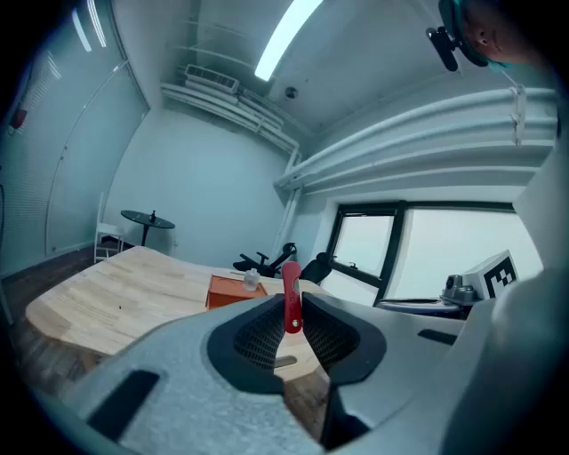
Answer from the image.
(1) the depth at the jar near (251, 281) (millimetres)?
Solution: That's 530 mm.
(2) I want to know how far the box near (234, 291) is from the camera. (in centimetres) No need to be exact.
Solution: I'd say 48 cm.
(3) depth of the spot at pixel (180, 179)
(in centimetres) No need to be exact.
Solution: It's about 175 cm away.
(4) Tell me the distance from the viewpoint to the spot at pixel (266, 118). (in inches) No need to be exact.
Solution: The depth is 74 in.
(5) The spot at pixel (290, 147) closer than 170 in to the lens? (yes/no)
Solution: Yes
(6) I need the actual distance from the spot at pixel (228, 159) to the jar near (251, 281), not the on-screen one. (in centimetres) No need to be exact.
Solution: Straight line: 230 cm.
